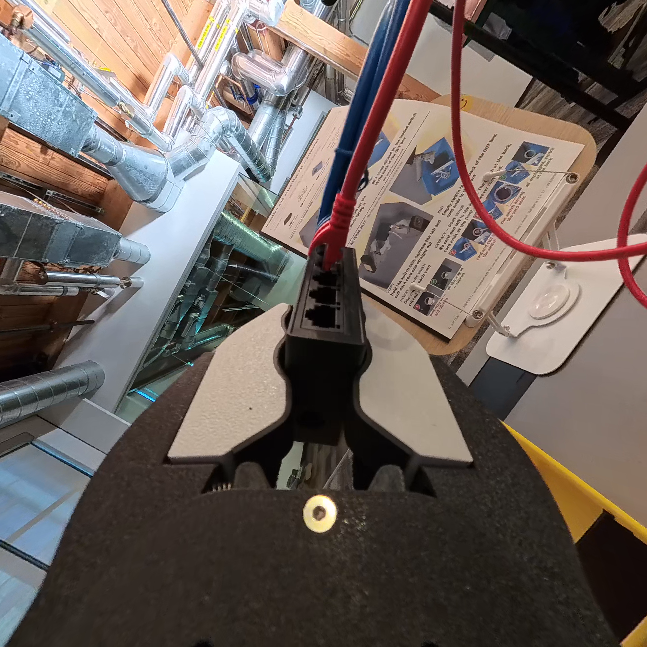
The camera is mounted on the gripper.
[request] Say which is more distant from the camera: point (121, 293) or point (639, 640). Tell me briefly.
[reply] I think point (121, 293).
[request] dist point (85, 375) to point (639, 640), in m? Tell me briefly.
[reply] 3.58 m
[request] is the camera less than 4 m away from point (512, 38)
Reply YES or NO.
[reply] YES.
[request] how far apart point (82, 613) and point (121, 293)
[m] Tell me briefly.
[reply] Estimated: 3.41 m.
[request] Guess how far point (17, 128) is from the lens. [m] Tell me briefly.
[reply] Close to 1.82 m.
